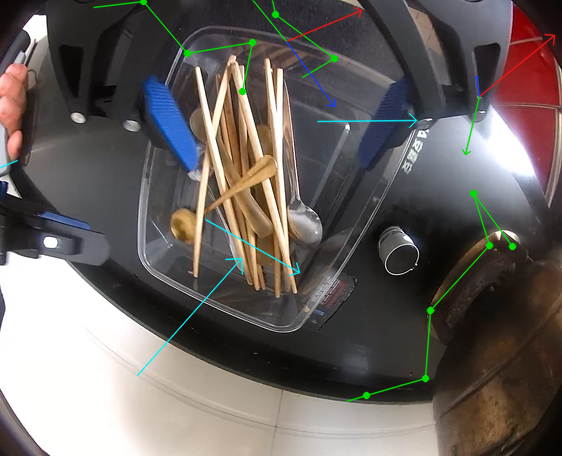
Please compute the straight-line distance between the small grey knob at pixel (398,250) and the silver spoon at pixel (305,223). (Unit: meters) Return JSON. {"answer_m": 0.095}
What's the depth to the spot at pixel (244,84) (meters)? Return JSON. {"answer_m": 0.172}
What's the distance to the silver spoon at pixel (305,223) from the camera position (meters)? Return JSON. {"answer_m": 0.210}
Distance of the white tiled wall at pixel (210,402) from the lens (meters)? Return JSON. {"answer_m": 0.237}
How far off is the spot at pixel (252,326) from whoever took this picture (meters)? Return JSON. {"answer_m": 0.299}
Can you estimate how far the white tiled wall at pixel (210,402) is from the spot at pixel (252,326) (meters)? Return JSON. {"answer_m": 0.154}
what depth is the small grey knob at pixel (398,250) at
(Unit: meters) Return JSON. {"answer_m": 0.182}
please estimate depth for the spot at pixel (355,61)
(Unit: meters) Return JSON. {"answer_m": 0.157}
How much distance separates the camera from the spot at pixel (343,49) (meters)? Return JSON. {"answer_m": 0.154}
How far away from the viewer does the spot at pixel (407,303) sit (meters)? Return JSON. {"answer_m": 0.246}
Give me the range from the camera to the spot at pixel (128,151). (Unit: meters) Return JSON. {"answer_m": 0.226}
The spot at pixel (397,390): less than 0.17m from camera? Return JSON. {"answer": false}
